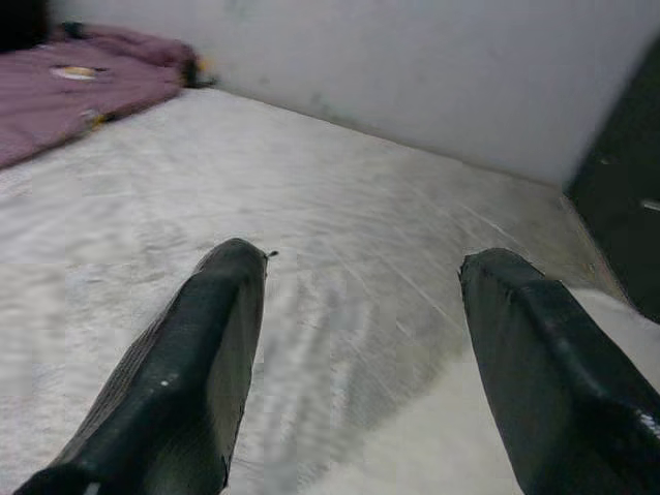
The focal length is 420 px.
The camera's distance to the surface at column 529, row 215 comes out to 40 inches.
From the viewpoint of this photo, the surface at column 324, row 415 is 19 inches away.
Measured from the camera, the surface at column 29, row 202 is 27 inches away.
The surface at column 37, row 105 sits 36 inches from the camera.
Looking through the camera, the surface at column 334, row 266 is about 28 inches away.
From the look of it, the surface at column 421, row 351 is 23 inches from the camera.
From the surface at column 334, row 266 to the surface at column 29, row 202 it is 20 inches.
